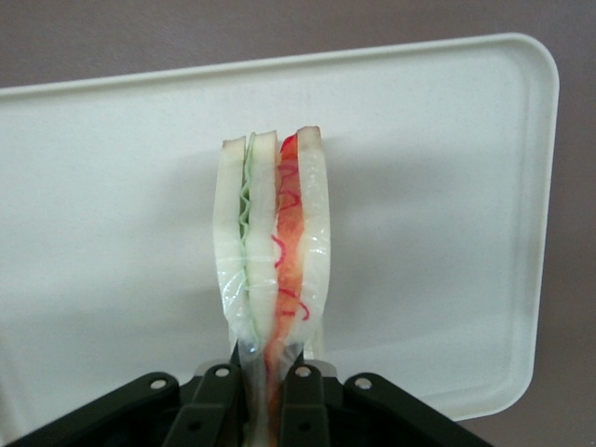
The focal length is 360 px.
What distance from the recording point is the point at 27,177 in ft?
0.668

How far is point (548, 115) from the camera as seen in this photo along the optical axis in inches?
8.80

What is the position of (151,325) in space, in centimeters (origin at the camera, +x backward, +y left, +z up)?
(-23.7, 9.8, -6.4)

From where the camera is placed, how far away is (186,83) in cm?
19.9

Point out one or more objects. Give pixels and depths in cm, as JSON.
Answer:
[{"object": "cream tray", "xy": [112, 233], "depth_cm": 21.8}, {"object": "sandwich", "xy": [272, 252], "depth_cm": 11.8}]

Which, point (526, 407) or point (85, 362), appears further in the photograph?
point (526, 407)

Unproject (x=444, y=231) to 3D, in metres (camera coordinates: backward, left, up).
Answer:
(-0.239, -0.096, -0.002)

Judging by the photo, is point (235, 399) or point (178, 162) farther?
point (178, 162)

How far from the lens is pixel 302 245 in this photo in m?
0.119

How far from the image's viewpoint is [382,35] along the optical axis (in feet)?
0.666

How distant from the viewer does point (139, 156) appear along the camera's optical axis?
0.207 m

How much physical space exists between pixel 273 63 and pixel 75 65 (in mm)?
105

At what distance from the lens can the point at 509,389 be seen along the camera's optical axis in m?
0.282

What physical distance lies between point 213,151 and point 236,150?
0.253ft

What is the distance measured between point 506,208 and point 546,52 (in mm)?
94

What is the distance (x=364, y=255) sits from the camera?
0.239 m

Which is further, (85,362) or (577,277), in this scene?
(577,277)

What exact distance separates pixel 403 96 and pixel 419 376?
201mm
